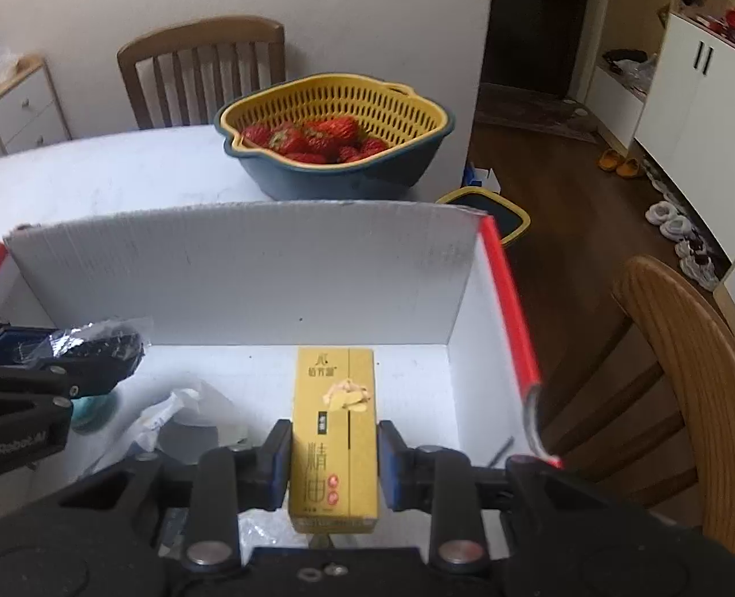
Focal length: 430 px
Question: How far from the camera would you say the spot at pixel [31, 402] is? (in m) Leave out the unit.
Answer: 0.103

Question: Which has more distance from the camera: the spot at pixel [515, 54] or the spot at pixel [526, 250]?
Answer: spot at pixel [515, 54]

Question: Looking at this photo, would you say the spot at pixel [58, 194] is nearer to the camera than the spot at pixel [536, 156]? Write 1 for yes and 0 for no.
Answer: 1

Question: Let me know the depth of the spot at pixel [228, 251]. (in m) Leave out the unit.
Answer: 0.213

